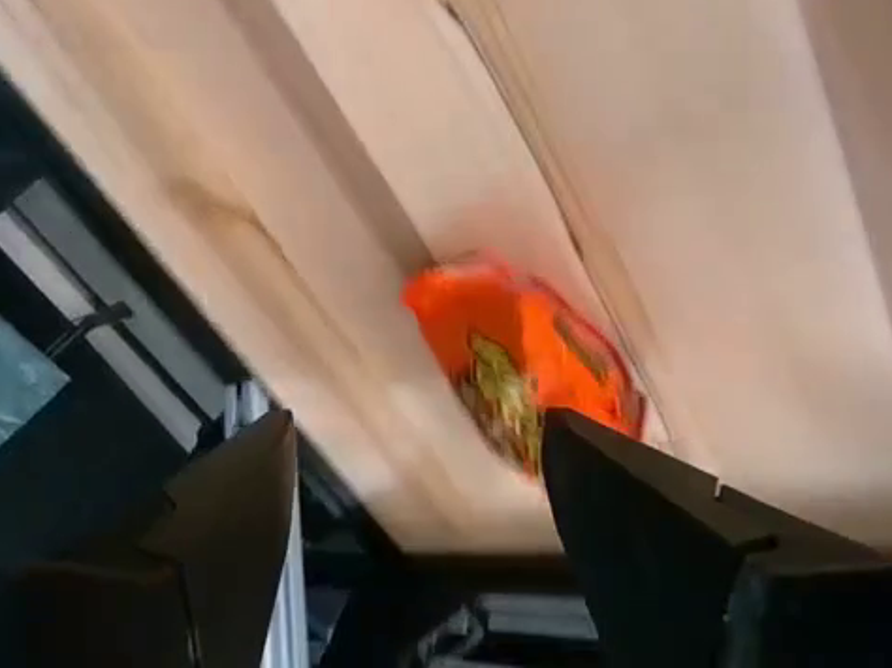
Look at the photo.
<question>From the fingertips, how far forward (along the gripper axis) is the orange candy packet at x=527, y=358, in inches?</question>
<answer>1.4 in</answer>
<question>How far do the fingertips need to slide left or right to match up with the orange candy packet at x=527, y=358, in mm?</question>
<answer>26 mm right</answer>
